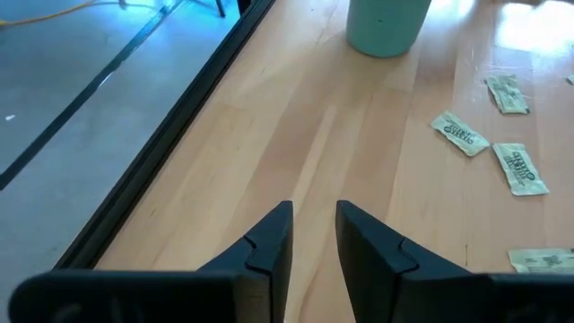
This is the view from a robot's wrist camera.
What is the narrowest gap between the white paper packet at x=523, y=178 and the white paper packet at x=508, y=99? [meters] 0.047 m
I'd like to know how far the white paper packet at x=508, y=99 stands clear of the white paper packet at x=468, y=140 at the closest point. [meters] 0.050 m
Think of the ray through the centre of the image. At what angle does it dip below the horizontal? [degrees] 58 deg
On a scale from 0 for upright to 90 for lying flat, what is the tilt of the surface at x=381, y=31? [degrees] 3 deg
